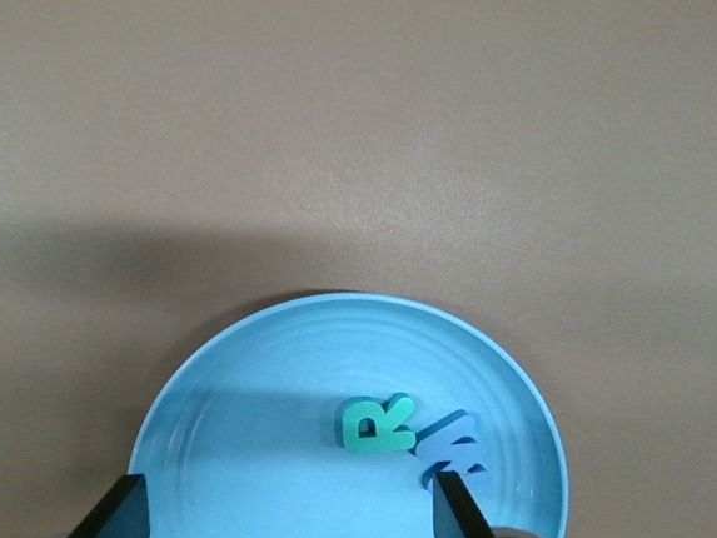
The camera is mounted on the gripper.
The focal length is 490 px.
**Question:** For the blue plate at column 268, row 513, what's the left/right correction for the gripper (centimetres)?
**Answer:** 1.5 cm left.

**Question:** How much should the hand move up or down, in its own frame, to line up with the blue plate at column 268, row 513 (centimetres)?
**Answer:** Move 4.9 cm down.

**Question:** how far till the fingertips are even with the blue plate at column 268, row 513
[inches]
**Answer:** Estimated 2.5 in.

